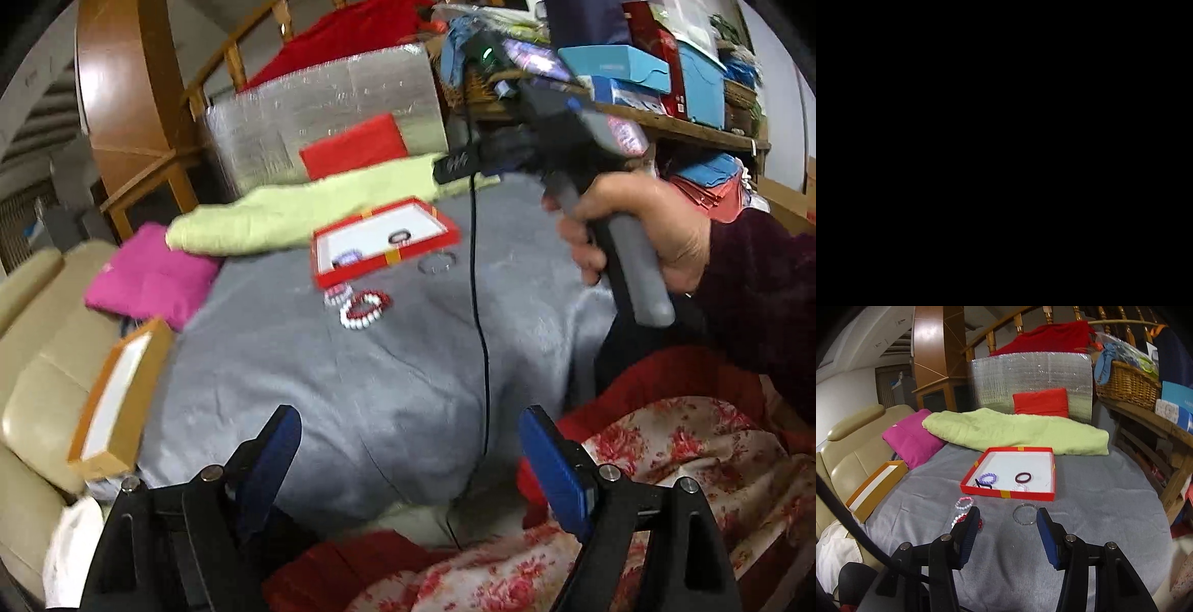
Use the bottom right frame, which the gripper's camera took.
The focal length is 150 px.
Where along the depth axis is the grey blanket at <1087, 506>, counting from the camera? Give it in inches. The depth is 12.7 inches.
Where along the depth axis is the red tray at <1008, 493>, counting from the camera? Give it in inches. The depth is 14.5 inches.
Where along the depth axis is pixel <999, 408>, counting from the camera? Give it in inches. The depth is 44.9 inches.
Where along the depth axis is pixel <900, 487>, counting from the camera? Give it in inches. The depth is 18.9 inches.
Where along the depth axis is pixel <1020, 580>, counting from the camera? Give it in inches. The depth is 8.0 inches.
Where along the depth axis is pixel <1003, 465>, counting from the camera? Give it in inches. The depth is 20.3 inches.
